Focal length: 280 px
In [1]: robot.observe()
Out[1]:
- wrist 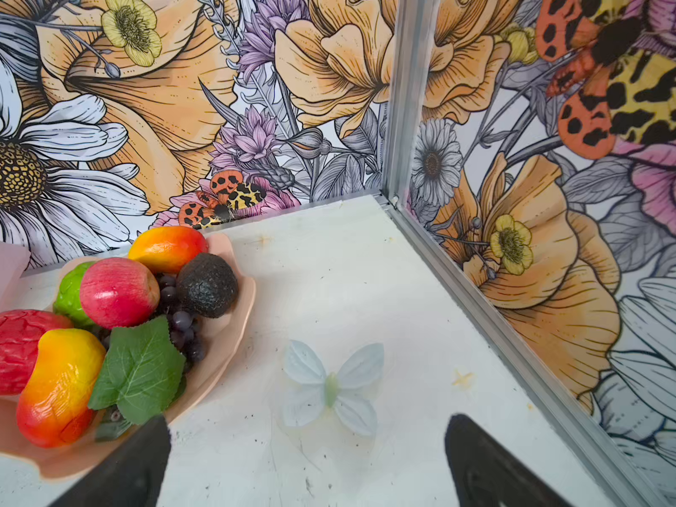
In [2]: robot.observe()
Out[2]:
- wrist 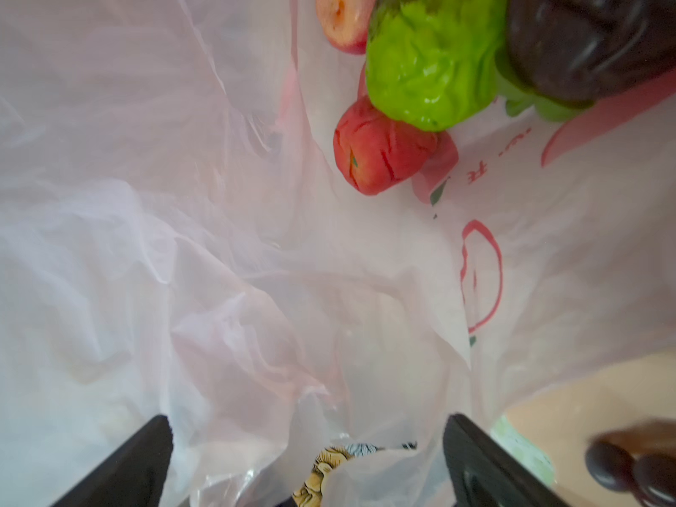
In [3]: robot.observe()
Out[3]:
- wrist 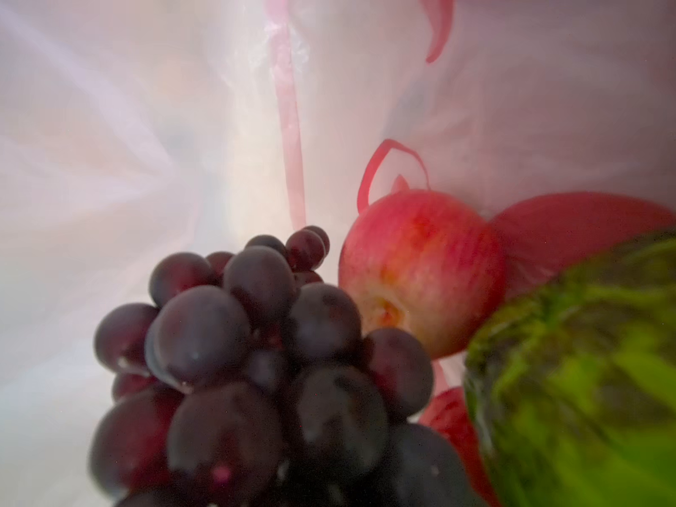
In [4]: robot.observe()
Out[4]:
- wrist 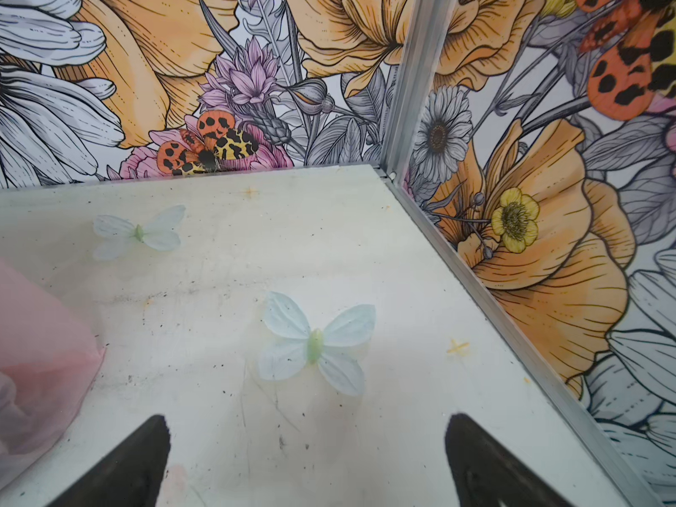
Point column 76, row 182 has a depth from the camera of 389 millimeters.
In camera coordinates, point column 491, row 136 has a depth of 356 millimeters.
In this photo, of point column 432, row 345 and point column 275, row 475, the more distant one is point column 432, row 345.
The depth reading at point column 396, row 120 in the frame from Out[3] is 136 millimeters.
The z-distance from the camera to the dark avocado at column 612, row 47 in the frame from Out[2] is 96 millimeters.
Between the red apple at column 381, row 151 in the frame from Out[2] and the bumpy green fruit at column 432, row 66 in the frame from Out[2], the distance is 70 millimeters.
